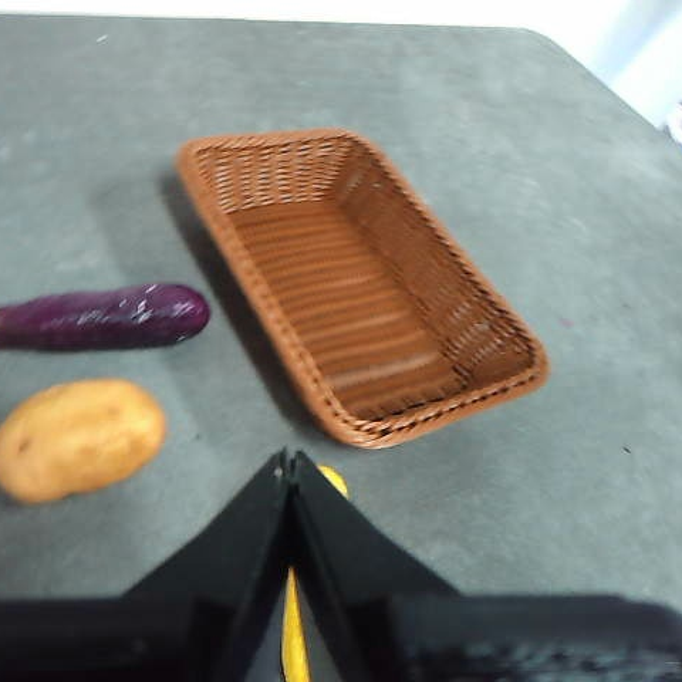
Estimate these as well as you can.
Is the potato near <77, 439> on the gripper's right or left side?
left

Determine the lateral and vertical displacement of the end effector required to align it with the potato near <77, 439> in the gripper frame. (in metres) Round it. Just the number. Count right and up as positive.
(-0.11, -0.10)

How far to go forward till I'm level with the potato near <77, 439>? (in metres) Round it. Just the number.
0.19

